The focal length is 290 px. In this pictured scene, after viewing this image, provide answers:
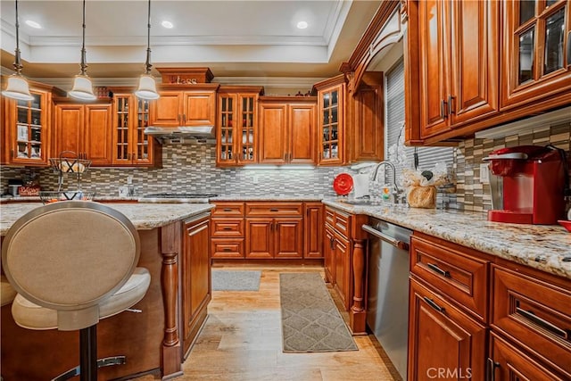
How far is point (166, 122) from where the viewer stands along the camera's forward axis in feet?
13.3

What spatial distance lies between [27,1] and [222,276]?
3710 millimetres

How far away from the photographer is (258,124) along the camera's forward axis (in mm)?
4117

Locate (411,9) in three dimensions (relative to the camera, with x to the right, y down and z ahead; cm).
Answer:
(82, -118, 186)

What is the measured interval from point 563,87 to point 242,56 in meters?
3.65

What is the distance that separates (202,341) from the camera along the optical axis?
1.93 metres

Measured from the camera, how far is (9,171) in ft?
13.9

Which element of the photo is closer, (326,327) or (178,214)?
(178,214)

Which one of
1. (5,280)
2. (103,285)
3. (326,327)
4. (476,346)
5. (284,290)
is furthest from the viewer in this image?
(284,290)

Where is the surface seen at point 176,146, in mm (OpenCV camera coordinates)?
(-1716, -686, 4477)

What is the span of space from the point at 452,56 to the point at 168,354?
219 centimetres

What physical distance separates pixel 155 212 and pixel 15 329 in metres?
0.82

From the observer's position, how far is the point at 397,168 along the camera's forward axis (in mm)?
3014

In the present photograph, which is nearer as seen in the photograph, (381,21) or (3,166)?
(381,21)

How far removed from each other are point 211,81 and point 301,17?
5.61 feet

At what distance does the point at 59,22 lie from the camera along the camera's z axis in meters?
3.53

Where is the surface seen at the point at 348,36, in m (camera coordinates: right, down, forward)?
(0.72, -1.76, 3.24)

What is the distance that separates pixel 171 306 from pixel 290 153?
289cm

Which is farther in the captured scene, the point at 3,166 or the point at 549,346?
the point at 3,166

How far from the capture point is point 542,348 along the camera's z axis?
2.11 ft

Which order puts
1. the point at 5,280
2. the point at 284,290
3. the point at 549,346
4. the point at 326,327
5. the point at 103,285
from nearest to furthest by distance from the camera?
the point at 549,346
the point at 103,285
the point at 5,280
the point at 326,327
the point at 284,290

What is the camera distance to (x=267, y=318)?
228cm

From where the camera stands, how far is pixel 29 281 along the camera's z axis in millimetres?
952
